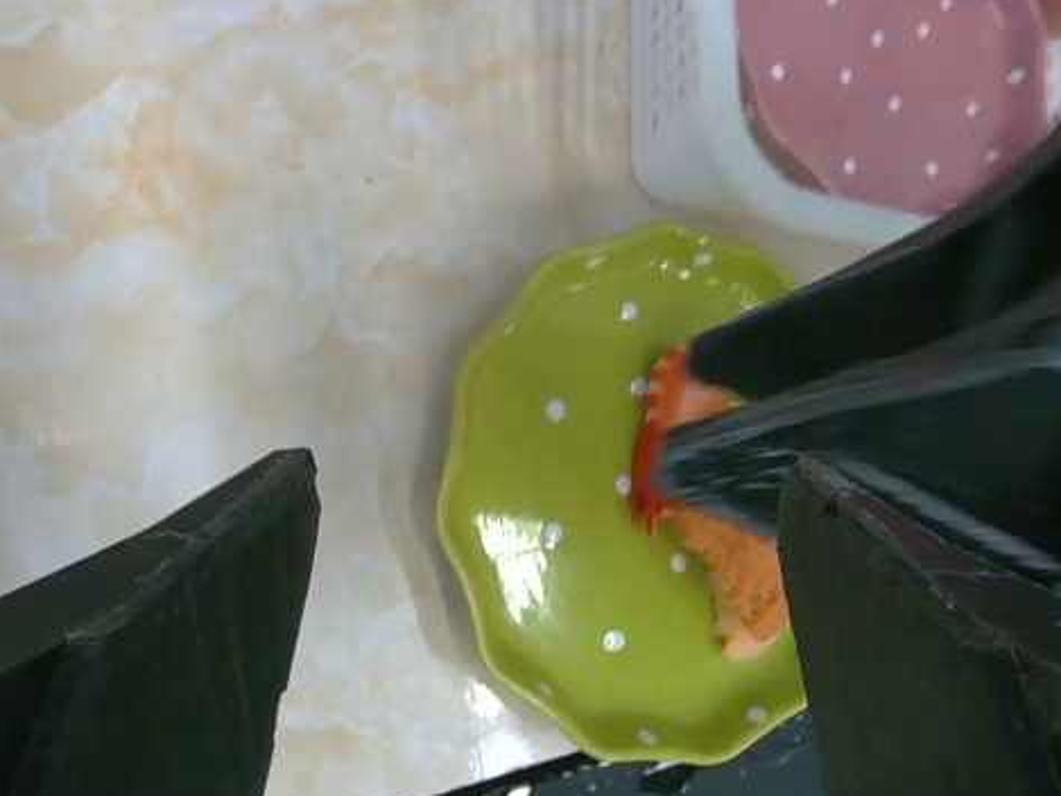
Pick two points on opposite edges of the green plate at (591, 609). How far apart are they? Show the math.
True size ≈ 18.2 cm
Edge pixels: (611, 241), (626, 761)
Apparent size = √((626 - 611)² + (761 - 241)²) = 520 px
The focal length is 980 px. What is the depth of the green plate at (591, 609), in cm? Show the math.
Depth = focal length · true size / apparent size = 980 · 18.2 / 520 = 34.3 cm
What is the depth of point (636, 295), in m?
0.37
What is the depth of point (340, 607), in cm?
31.9
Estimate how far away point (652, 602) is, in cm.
36.0
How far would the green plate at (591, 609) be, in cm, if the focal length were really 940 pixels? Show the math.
Depth = focal length · true size / apparent size = 940 · 18.2 / 520 = 32.9 cm
